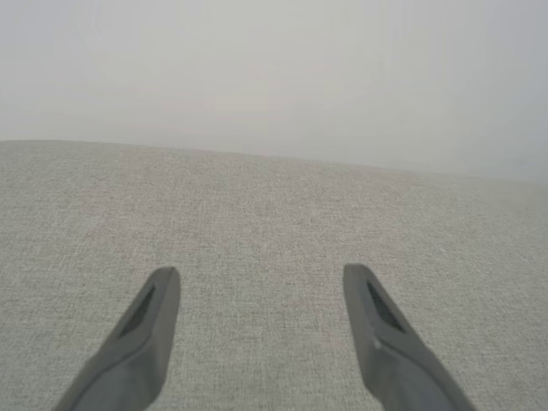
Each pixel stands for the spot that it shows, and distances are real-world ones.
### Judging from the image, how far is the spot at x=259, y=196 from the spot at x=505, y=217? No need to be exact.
Roughly 22 centimeters.

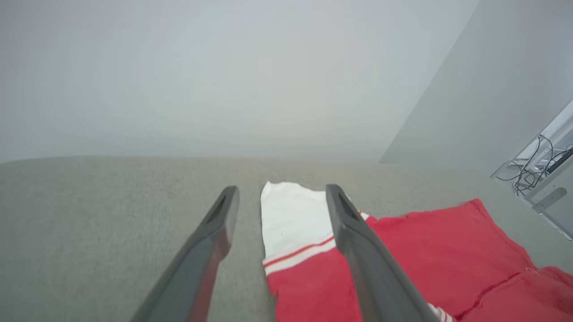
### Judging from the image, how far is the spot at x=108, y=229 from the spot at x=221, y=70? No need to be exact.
Roughly 33 centimeters.

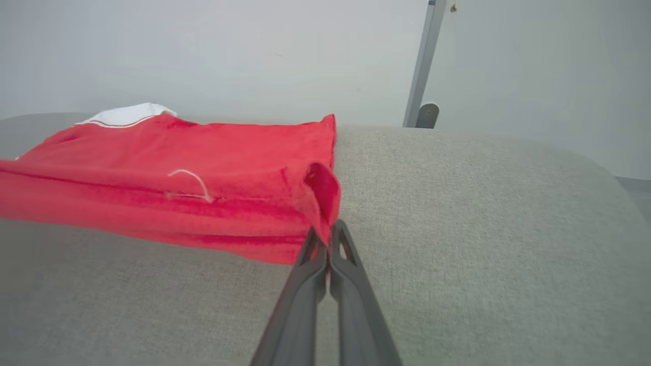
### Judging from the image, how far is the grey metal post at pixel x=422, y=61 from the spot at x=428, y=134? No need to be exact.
Roughly 21 centimeters.

